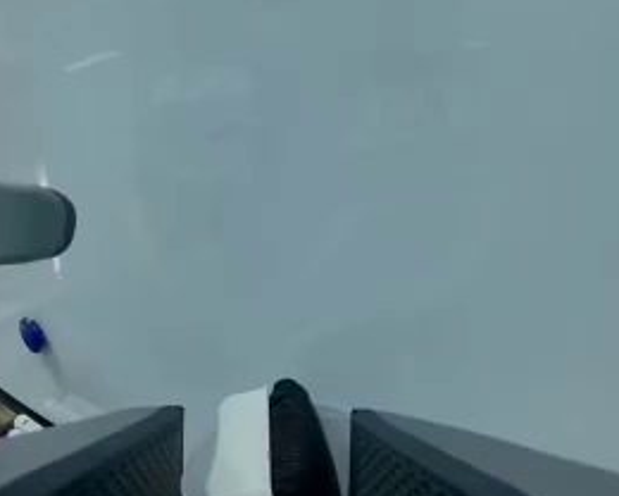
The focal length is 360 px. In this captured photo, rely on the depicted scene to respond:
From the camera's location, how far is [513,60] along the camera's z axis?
103 mm

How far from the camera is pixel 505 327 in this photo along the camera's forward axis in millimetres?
125

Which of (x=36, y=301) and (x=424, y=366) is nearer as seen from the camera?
(x=424, y=366)

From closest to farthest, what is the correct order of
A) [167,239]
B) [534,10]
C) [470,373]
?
[534,10] < [470,373] < [167,239]

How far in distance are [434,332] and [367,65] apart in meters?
0.101

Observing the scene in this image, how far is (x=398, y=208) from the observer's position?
129mm

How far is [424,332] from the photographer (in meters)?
0.137

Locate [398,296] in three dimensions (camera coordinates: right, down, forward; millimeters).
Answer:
(34, 19, 137)

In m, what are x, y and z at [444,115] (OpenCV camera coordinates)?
(0.046, -0.044, 0.115)

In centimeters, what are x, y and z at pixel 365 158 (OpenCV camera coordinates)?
(2.1, -3.2, 12.8)

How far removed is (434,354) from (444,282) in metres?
0.030

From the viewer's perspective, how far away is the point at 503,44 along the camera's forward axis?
4.02 inches

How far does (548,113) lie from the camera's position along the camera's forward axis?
0.338ft

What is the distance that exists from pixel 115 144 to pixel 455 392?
7.75 inches

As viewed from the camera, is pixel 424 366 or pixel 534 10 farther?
pixel 424 366

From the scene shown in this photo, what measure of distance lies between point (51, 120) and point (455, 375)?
0.252 meters

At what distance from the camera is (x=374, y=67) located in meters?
0.118

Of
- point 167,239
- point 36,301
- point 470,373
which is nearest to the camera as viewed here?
point 470,373

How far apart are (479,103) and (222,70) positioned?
10.0 centimetres

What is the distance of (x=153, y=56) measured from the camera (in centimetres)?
14.5

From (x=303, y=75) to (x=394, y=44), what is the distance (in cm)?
3.5

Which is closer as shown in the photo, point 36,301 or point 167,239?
point 167,239

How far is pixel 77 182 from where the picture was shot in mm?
182
